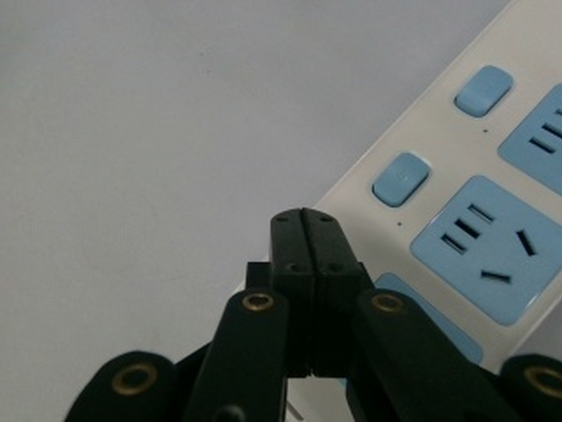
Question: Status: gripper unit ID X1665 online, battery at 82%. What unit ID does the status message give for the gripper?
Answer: X1665

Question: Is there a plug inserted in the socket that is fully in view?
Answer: No, the socket that is fully in view is empty.

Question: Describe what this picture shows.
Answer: A closed black robotic gripper reaches over a white power strip with blue sockets and switches on a pale grey surface.

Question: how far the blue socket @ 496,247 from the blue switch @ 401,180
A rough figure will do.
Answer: 3 cm

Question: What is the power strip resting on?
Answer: The power strip is resting on a plain, pale grey surface.

